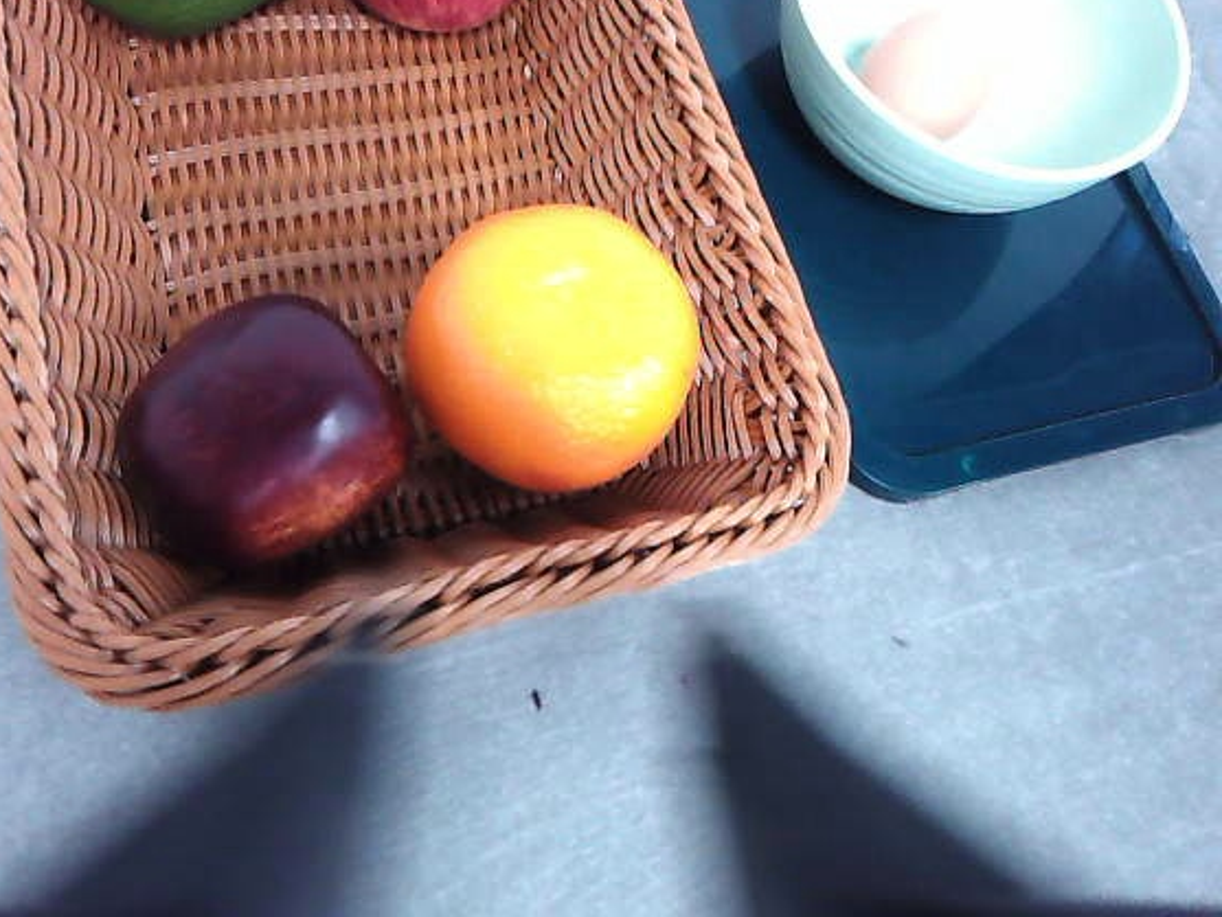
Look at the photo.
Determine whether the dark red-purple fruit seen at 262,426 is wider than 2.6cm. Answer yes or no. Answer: yes
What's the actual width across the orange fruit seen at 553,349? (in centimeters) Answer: Best guess: 7.4cm.
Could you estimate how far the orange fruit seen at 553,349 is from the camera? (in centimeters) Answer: 23.9cm, roughly.
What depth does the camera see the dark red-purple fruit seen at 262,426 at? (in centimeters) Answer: Approximately 21.9cm.
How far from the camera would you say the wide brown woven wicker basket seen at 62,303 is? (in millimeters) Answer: It's about 238mm away.
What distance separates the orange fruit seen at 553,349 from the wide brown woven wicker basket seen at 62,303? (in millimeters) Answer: That's roughly 117mm.
